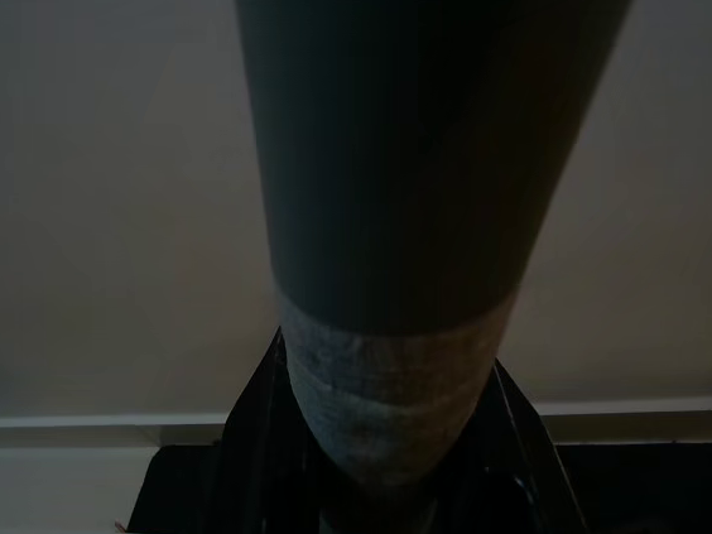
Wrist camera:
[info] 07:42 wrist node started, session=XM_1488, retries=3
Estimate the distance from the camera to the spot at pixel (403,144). 48 mm
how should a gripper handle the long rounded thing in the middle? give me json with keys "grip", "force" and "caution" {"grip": "close evenly on both sides of the rounded body", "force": "gentle at first, then firm enough to stop slipping", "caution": "it's dark and the material is unclear, so move slowly and check the hold"}
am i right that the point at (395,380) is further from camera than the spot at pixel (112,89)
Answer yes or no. No
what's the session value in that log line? XM_1488
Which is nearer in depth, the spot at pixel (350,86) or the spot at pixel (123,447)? The spot at pixel (350,86)
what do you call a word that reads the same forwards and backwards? a palindrome
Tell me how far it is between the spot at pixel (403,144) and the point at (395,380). 26 mm
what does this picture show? a dimly lit close-up of a thick dark cylindrical object with a mottled grey lower part, between dark gripper-like pieces in front of a plain surface.
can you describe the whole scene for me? it's a very dim close-up with a thick dark cylinder coming down from the top, ending in a paler, mottled grey band that narrows toward the bottom. dark gripper-like parts sit on either side of its lower end. behind it is a plain greyish surface with a pale horizontal strip running across near the bottom.
